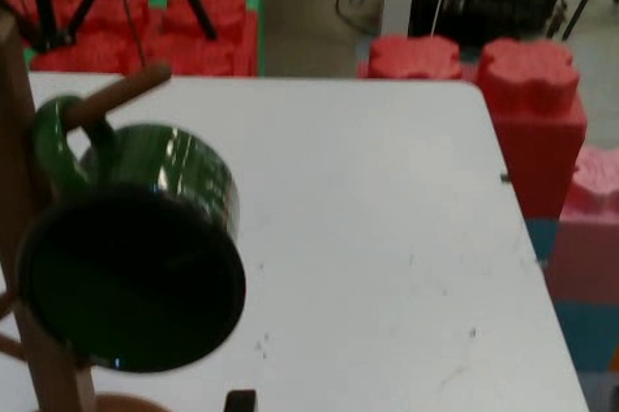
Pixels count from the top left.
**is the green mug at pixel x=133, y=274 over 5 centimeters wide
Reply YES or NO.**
YES.

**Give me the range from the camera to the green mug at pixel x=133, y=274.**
0.35 meters.

